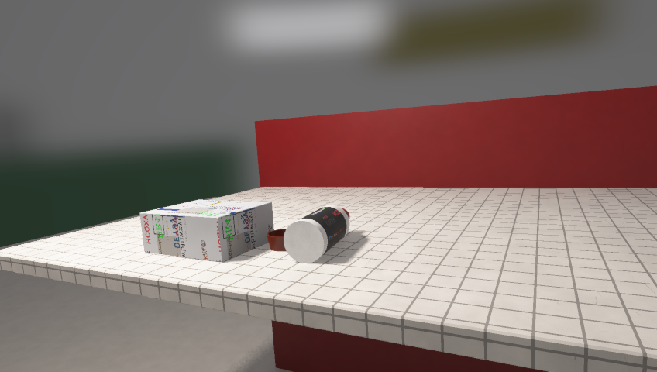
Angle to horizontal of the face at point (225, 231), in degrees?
90 degrees.

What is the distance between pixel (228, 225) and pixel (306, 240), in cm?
13.3 cm.

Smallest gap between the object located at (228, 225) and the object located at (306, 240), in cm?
7.7 cm.

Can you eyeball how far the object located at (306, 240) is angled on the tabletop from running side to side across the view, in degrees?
70 degrees.

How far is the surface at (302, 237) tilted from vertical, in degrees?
0 degrees.

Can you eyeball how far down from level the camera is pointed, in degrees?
7 degrees.

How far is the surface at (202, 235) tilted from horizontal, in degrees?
90 degrees.

